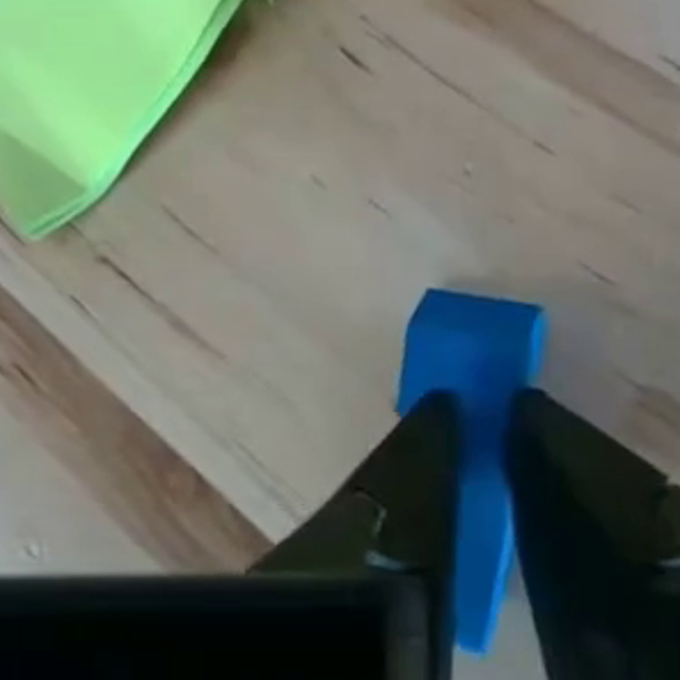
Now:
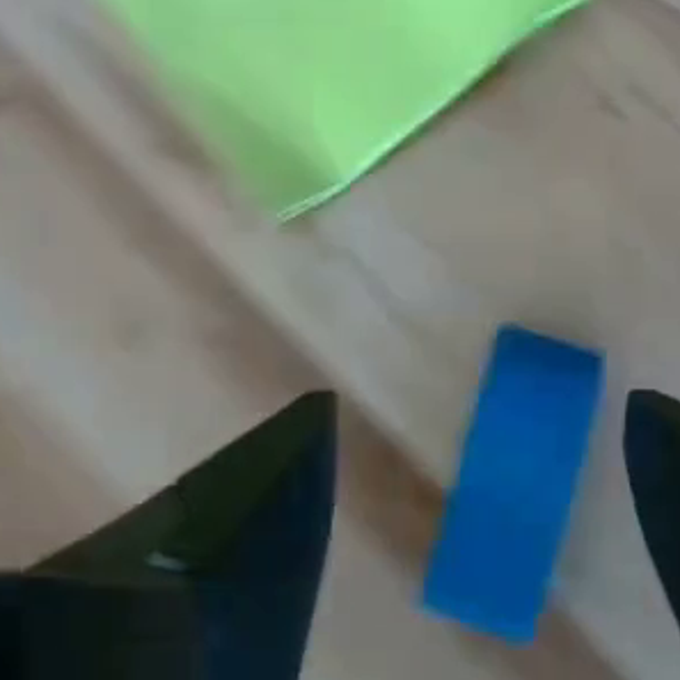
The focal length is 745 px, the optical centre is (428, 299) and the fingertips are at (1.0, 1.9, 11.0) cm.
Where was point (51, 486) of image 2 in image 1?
out of view
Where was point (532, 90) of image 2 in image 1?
[282, 58]
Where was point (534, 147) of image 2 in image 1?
[285, 118]
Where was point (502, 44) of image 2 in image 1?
[216, 12]
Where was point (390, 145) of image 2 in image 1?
[139, 141]
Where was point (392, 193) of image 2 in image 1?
[158, 189]
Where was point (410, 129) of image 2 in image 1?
[155, 121]
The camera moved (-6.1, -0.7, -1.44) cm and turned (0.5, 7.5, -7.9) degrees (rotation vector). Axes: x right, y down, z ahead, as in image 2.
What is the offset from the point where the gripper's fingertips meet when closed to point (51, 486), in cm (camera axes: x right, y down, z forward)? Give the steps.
In image 1: out of view, so can't triangulate
Depth ≈ 14.7 cm
Right of the camera = (x − centre x) × depth ÷ focal length = (51 − 428) × 14.7 ÷ 745 = -7.4 cm
Down from the camera = (y − centre y) × depth ÷ focal length = (486 − 299) × 14.7 ÷ 745 = 3.7 cm
Offset = (right, down, depth) − fingertips = (-7.4, 3.7, 14.7) − (1.0, 1.9, 11.0) = (-8.4, 1.8, 3.7) cm
Between the fingers? no
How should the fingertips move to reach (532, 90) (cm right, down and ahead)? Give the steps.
In image 1: (282, 58)
Lens distortion: small
Without the rotation = (282, 58) rotated by (-0.5, -7.5, 7.9) degrees = (214, 32)
Parallax in x = 214 − 532 = -318 px
Pixels from centre = 214 − 428 = -214 px
Depth = (focal length × move right − pixels from centre × move ahead) ÷ parallax = (745 × (-6.1) − (-214) × (-1.44)) ÷ (-318) = (-4544.5 − 308.16) ÷ (-318) = -4852.66 ÷ (-318) = 15.3 cm
Right of the camera = (x − centre x) × depth ÷ focal length = (532 − 428) × 15.3 ÷ 745 = 2.1 cm
Down from the camera = (y − centre y) × depth ÷ focal length = (90 − 299) × 15.3 ÷ 745 = -4.3 cm
Offset = (right, down, depth) − fingertips = (2.1, -4.3, 15.3) − (1.0, 1.9, 11.0) = (1.1, -6.2, 4.3) cm
Between the fingers? no
